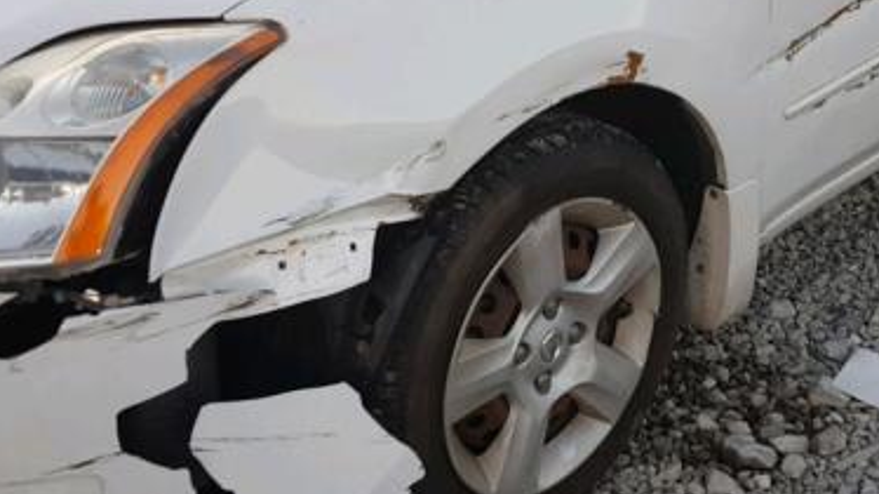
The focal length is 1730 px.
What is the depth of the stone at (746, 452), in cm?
284.8
